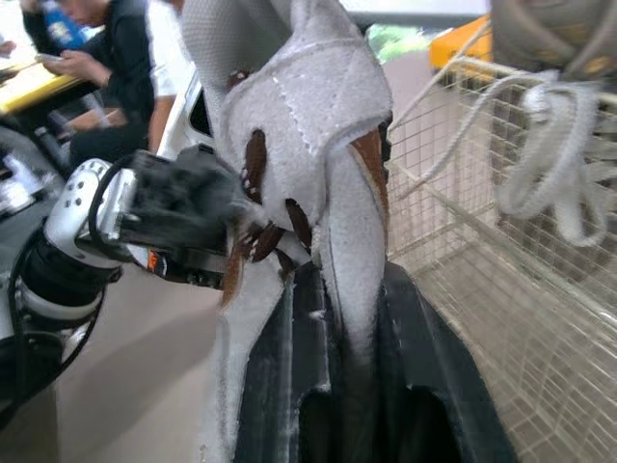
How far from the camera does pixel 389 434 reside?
6.2 cm

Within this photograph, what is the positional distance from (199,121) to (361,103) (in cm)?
13.0

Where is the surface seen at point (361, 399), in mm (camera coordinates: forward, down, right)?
(66, 30, 9)

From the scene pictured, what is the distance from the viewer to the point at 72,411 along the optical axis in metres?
0.315

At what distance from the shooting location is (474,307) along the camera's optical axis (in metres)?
0.298

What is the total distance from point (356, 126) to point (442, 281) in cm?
28.1

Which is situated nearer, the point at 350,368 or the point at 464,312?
the point at 350,368

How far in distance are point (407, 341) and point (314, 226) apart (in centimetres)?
3.0

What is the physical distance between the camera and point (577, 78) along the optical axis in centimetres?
17.9

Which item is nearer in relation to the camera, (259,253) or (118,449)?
(259,253)

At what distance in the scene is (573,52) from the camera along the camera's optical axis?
177 millimetres

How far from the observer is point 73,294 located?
0.288 metres

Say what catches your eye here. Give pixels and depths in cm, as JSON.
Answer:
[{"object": "clamped white shoe", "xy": [300, 126], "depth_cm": 7.8}]

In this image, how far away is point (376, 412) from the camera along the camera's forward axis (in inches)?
2.61

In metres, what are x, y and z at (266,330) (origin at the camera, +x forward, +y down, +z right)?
(0.066, 0.017, -0.007)

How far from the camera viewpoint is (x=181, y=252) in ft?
0.547

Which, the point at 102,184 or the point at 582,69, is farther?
the point at 102,184

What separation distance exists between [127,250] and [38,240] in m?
0.076
